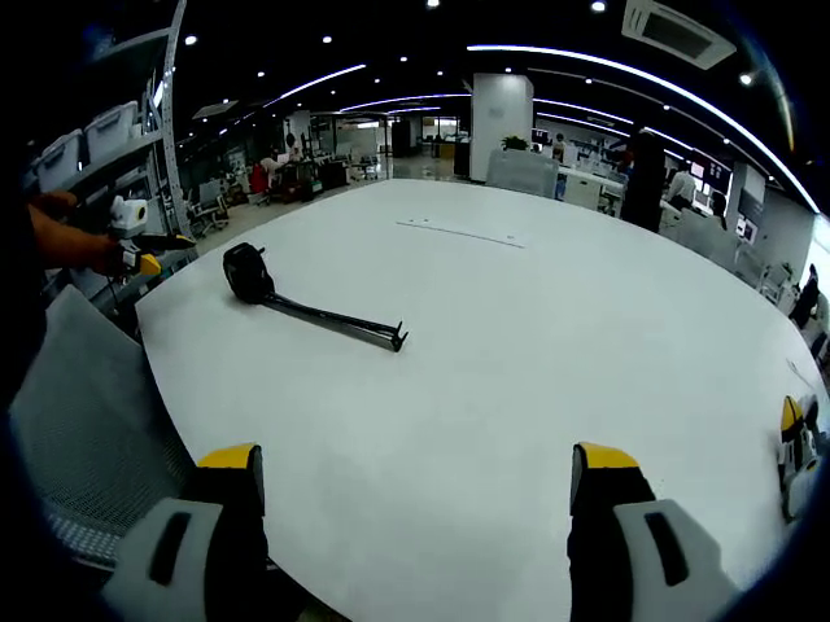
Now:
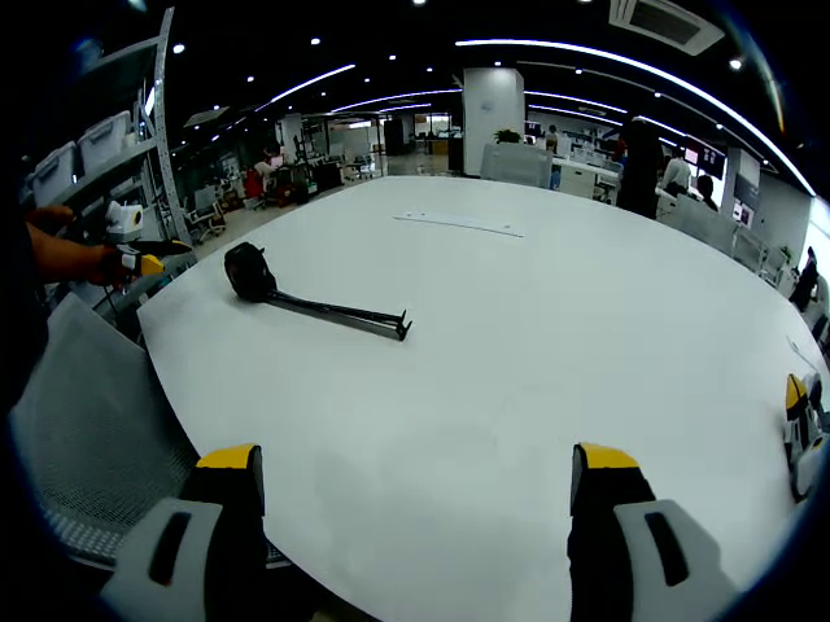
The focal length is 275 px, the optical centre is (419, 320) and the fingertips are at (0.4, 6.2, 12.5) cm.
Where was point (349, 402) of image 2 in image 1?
[342, 412]
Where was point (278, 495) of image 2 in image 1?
[276, 498]
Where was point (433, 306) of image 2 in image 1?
[431, 316]
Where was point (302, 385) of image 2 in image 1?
[296, 392]
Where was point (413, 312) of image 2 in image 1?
[409, 322]
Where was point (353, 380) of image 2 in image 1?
[347, 389]
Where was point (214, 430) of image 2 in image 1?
[211, 431]
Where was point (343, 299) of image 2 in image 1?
[340, 307]
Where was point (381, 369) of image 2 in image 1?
[377, 378]
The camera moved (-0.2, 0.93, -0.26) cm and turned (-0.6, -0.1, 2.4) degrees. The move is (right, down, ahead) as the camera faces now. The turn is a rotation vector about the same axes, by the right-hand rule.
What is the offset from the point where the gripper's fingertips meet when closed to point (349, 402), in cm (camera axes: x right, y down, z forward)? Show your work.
Same point in image 1: (342, 412)
Lens distortion: too large to triangulate
Depth ≈ 22.8 cm
Right of the camera ≈ -6.1 cm
Down from the camera ≈ 7.1 cm
Offset = (right, down, depth) - fingertips = (-6.1, 7.1, 22.8) - (0.4, 6.2, 12.5) = (-6.5, 0.9, 10.3) cm
If I closed now, would that point be between the fingertips? no
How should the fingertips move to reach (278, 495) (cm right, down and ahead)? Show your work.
Same point in image 1: (276, 498)
Lens distortion: too large to triangulate
Depth ≈ 15.5 cm
Right of the camera ≈ -10.6 cm
Down from the camera ≈ 13.1 cm
Offset = (right, down, depth) - fingertips = (-10.6, 13.1, 15.5) - (0.4, 6.2, 12.5) = (-11.0, 6.9, 3.0) cm
If I closed now, would that point be between the fingertips? no
